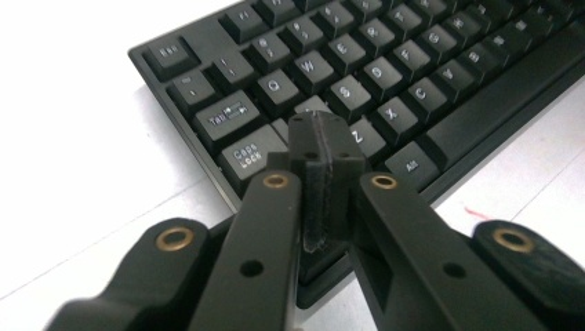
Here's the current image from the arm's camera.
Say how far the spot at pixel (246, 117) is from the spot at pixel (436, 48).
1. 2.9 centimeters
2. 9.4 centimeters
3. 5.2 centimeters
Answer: 2. 9.4 centimeters
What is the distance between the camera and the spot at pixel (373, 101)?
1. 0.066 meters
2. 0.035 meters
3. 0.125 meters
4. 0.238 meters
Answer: 3. 0.125 meters
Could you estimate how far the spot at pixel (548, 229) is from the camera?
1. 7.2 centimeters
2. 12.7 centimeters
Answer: 2. 12.7 centimeters
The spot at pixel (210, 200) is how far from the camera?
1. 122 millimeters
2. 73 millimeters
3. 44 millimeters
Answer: 1. 122 millimeters
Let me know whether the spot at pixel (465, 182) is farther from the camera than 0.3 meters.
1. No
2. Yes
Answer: 1. No
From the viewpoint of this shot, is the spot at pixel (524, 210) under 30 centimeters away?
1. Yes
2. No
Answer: 1. Yes
